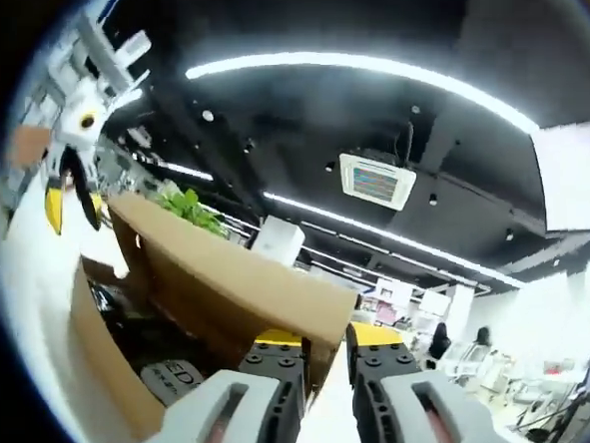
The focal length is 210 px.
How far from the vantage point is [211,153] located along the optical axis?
3985 mm

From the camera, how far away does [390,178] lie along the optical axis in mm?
2303

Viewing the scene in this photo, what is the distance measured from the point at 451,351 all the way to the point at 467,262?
2.632m

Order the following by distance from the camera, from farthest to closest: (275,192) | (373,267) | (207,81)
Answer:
(373,267) > (275,192) > (207,81)

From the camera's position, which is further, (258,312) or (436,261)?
(436,261)

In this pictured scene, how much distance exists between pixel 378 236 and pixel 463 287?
327.8cm

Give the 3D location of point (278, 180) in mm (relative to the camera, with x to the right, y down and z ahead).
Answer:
(-332, -792, 3979)

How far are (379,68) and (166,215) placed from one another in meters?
1.753

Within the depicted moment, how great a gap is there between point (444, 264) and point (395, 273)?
1.729 m

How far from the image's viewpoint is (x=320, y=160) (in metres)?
3.013

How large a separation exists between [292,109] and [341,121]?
0.644 m

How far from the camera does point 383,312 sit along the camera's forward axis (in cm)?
304.8

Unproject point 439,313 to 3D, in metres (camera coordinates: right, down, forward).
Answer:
(2.359, 1.545, 2.627)

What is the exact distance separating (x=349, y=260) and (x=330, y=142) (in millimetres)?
4445

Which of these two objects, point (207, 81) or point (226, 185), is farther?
point (226, 185)

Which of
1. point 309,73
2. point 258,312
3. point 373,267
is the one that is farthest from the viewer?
point 373,267

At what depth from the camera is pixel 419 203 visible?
2807 mm

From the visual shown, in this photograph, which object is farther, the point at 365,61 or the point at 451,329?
the point at 451,329

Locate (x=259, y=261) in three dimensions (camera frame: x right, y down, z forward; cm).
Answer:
(-2.1, 2.4, 12.1)

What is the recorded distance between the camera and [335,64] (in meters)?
1.355

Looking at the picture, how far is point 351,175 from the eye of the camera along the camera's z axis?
262.3 centimetres

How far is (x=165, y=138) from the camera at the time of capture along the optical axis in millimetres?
4071

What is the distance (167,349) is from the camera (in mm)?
169
